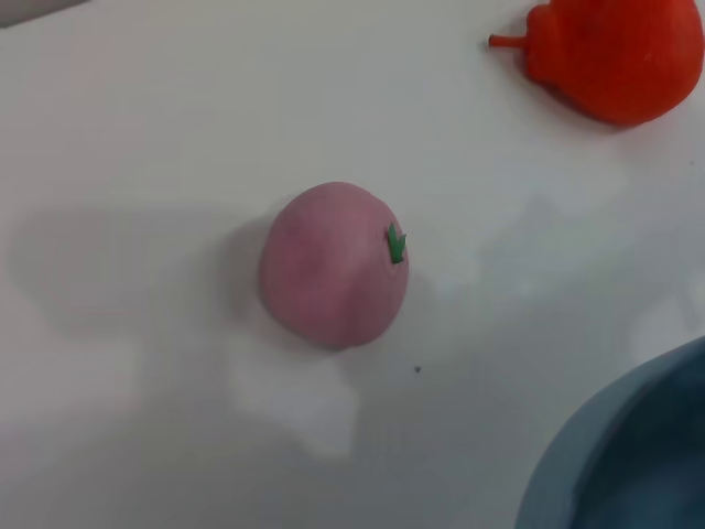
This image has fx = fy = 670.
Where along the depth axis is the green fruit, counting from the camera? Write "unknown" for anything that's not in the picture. unknown
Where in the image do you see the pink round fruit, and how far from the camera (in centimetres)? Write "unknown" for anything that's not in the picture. x=335, y=266, 23.7 cm
